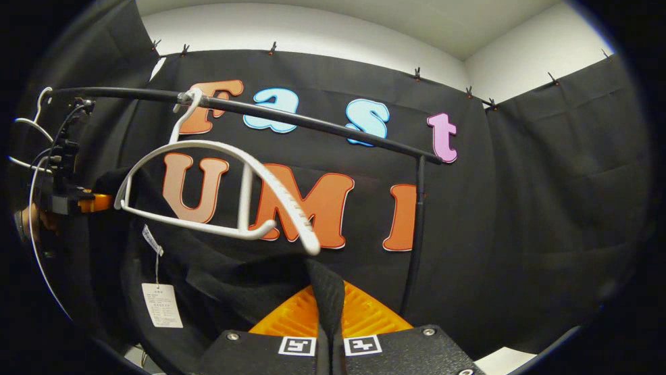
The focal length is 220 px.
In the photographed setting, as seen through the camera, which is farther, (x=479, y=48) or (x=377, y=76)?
(x=479, y=48)

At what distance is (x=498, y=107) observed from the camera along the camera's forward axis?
3.390 feet

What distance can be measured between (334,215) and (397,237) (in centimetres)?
28.7

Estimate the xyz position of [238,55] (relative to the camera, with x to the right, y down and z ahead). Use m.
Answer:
(-0.513, -0.815, 0.897)

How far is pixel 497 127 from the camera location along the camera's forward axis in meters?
1.042

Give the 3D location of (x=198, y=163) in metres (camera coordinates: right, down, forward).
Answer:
(-0.574, -0.109, 0.797)

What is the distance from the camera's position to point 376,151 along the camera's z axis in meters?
0.910

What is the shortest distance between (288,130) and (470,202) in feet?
3.197

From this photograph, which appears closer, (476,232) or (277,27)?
(476,232)

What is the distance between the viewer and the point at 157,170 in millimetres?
756

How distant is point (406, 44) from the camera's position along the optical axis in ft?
5.760

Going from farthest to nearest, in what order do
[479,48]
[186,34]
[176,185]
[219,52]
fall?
[479,48]
[186,34]
[219,52]
[176,185]

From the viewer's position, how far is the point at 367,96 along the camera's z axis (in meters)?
0.951

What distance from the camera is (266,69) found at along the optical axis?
0.905 metres

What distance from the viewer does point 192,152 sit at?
2.598ft

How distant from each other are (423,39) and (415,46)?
0.279 meters

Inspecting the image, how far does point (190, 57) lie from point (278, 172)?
101.8 cm

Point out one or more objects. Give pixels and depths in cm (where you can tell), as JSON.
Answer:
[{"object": "white plastic hanger", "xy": [215, 188]}, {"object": "paper tag", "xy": [162, 305]}, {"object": "black rail", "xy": [269, 115], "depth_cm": 28.6}, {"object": "garment", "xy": [228, 273]}]
